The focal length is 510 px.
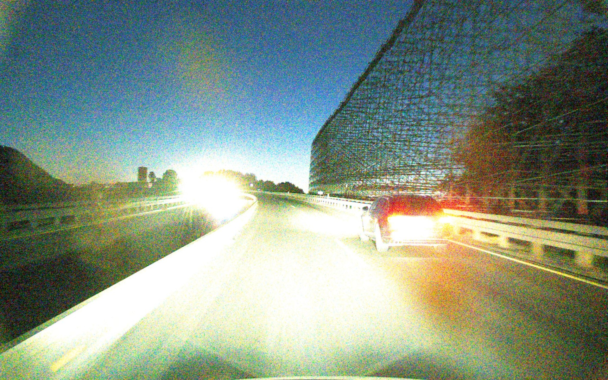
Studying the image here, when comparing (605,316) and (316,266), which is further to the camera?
(316,266)

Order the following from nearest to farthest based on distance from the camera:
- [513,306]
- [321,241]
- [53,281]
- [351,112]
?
[513,306]
[53,281]
[321,241]
[351,112]

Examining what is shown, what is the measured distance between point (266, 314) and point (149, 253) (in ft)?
22.4

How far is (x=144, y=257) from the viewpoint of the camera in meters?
11.5

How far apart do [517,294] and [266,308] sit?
3.90 metres

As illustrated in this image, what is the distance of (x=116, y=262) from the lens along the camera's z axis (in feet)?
35.2

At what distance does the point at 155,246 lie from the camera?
1368 cm

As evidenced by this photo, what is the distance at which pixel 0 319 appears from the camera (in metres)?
6.01

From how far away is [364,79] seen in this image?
68.6m

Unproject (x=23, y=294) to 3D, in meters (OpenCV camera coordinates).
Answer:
(-4.15, 1.49, 7.45)

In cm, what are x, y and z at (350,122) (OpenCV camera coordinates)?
(646, -955, 7944)

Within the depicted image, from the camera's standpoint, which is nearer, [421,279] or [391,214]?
[421,279]

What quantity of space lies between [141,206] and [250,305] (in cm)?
2686

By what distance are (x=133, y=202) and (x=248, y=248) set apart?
61.4 feet

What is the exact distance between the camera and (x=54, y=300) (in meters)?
7.05

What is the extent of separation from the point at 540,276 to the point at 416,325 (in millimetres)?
4767

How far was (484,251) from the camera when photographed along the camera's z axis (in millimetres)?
13342

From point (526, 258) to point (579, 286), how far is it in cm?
352

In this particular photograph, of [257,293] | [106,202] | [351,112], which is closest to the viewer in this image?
[257,293]

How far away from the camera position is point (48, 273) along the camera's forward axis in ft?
30.7

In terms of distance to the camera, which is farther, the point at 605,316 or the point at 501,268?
the point at 501,268

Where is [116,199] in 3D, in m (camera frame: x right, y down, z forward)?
(-10.49, 0.63, 27.79)

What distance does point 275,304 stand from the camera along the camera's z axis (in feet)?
22.5
